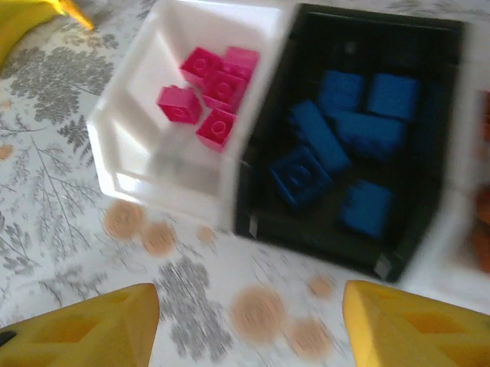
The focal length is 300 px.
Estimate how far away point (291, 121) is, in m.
0.244
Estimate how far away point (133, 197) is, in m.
0.243
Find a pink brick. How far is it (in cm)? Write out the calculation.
Position in the image: (225, 89)
Edges: (218, 108), (230, 75)
Size in pixels = √((230 - 218)² + (108 - 75)²) = 35 px
Real size ≈ 3.4 cm
Distance from the camera = focal length · real size / size in pixels = 300 · 3.4 / 35 = 29.1 cm
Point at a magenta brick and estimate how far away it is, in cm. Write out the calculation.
Position in the image: (201, 63)
Edges: (189, 82), (210, 52)
Size in pixels = √((210 - 189)² + (82 - 52)²) = 37 px
Real size ≈ 3.6 cm
Distance from the camera = focal length · real size / size in pixels = 300 · 3.6 / 37 = 29.2 cm
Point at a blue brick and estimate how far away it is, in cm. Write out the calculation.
Position in the image: (302, 179)
Edges: (285, 156), (314, 199)
Size in pixels = √((314 - 285)² + (199 - 156)²) = 52 px
Real size ≈ 3.8 cm
Distance from the camera = focal length · real size / size in pixels = 300 · 3.8 / 52 = 21.9 cm
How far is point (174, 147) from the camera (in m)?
0.294
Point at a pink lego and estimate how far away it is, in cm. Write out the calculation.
Position in the image: (179, 103)
Edges: (157, 101), (202, 107)
Size in pixels = √((202 - 157)² + (107 - 101)²) = 45 px
Real size ≈ 4.2 cm
Distance from the camera = focal length · real size / size in pixels = 300 · 4.2 / 45 = 28.0 cm
